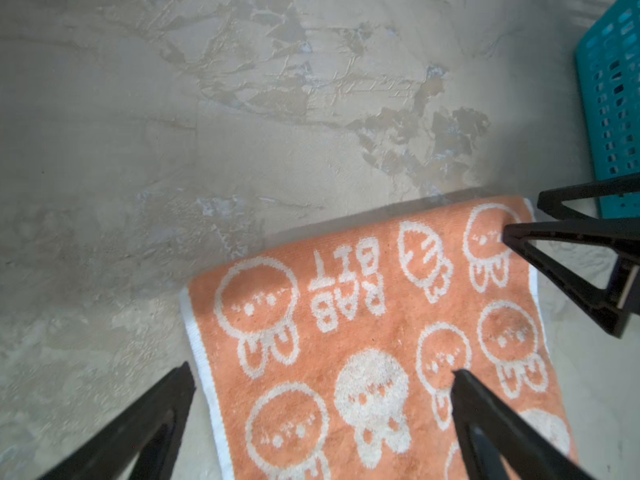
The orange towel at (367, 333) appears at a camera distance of 189 mm.
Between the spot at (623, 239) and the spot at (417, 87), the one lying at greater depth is the spot at (417, 87).
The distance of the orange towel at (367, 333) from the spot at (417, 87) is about 187 mm.
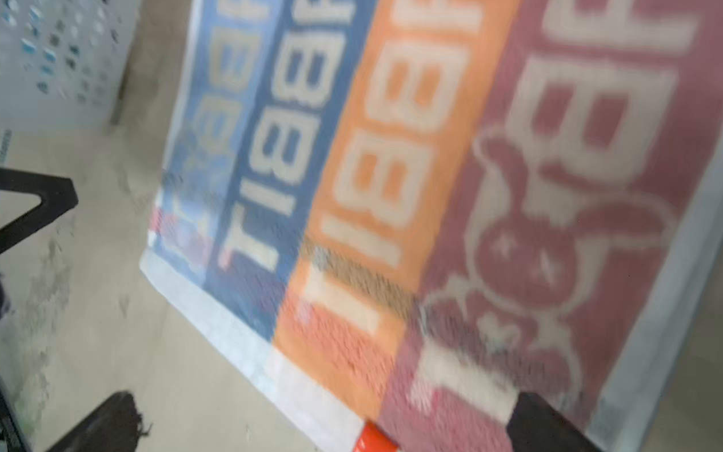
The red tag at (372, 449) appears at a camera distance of 165 mm.
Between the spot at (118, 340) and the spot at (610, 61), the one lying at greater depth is the spot at (118, 340).
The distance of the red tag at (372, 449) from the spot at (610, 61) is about 159 mm.
